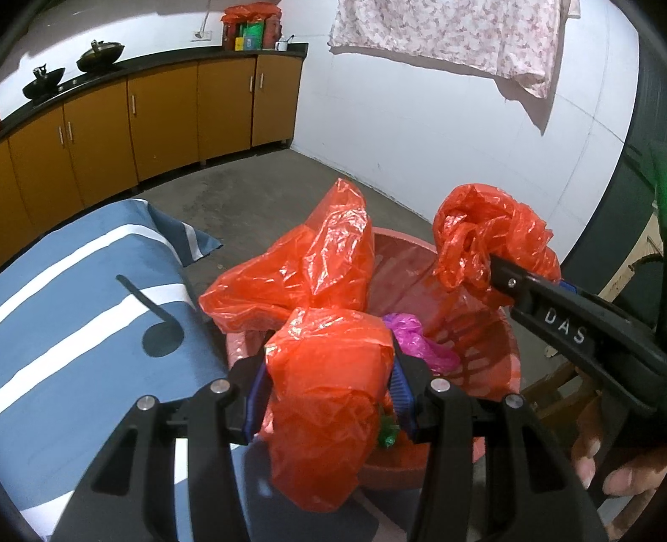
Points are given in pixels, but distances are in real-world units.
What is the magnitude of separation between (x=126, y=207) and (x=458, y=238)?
397 millimetres

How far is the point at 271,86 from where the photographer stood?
1325mm

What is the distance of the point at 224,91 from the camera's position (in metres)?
1.145

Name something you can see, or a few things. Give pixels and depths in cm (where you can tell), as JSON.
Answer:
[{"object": "magenta wrapper", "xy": [416, 340], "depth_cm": 30.0}, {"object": "blue striped cloth", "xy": [78, 318]}, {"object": "red basin", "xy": [493, 357], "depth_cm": 22.3}]

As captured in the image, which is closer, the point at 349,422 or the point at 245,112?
the point at 349,422

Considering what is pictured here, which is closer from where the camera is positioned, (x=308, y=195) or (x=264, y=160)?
(x=308, y=195)

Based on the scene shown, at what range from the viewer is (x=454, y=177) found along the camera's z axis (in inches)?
43.42

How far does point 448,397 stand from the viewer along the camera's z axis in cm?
6.7

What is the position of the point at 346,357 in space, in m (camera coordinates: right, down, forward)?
(0.005, 0.029, 0.084)

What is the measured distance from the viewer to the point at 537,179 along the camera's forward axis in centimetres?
80.6

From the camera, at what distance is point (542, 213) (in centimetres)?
84.9

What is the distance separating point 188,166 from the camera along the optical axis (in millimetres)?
1391

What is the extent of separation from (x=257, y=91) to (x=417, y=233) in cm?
129.1

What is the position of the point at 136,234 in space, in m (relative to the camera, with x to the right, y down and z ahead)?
(-0.230, -0.043, 0.237)

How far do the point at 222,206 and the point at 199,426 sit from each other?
4.126 ft

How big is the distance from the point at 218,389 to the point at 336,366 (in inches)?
1.54

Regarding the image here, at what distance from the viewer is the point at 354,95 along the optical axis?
125.1 centimetres

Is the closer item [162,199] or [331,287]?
[331,287]
